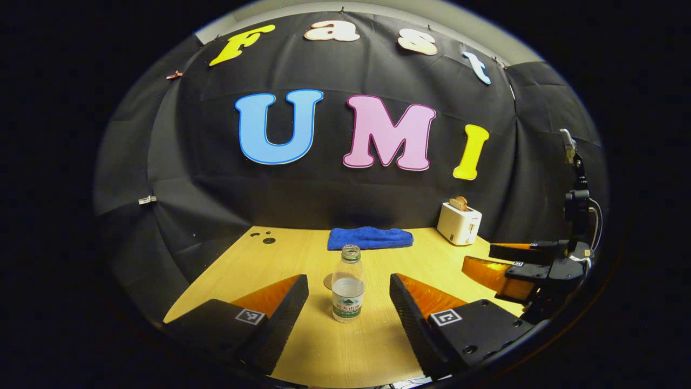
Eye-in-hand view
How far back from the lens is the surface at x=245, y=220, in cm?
The depth is 69.4 centimeters.
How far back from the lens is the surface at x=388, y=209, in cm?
The depth is 71.5 centimeters.
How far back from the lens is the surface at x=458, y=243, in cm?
The depth is 60.8 centimeters.
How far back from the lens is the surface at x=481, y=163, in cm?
The depth is 64.8 centimeters.
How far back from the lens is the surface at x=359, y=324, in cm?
The depth is 28.8 centimeters.
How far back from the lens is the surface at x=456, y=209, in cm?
The depth is 65.2 centimeters.
